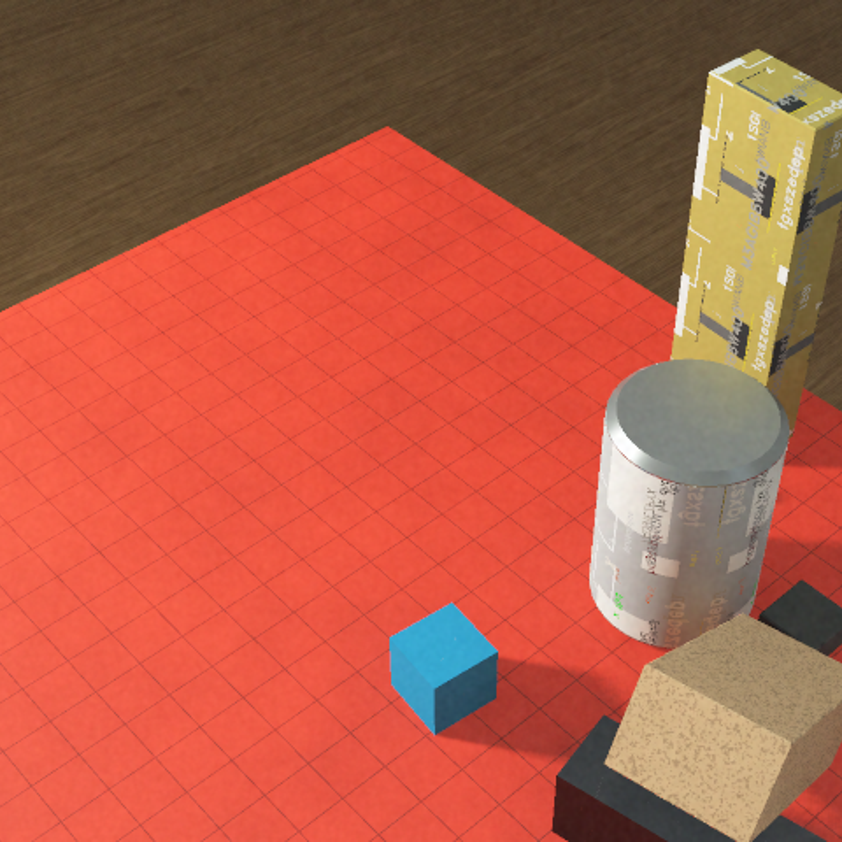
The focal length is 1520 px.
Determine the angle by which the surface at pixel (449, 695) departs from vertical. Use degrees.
0 deg
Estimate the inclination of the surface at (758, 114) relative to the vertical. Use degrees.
0 deg
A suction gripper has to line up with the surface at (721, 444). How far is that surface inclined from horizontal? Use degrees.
0 deg
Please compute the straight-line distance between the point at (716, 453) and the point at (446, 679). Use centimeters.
14.1cm
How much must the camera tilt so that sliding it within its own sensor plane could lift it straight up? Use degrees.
44 deg
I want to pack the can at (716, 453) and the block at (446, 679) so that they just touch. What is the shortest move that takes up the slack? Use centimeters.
6.3cm
